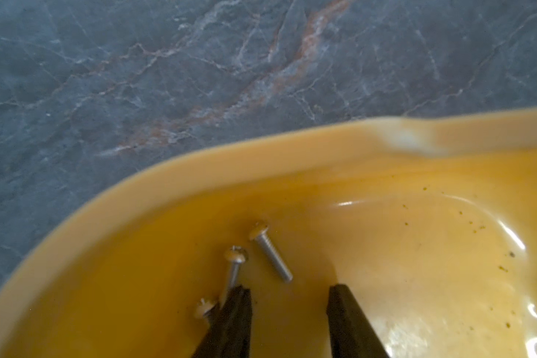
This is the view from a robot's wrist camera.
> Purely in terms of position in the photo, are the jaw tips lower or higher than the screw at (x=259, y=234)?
In the photo, the jaw tips appear lower than the screw at (x=259, y=234).
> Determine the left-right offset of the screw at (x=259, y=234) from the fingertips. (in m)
Approximately 0.010 meters left.
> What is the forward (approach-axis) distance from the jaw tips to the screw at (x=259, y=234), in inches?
Roughly 0.4 inches ahead of the tips.
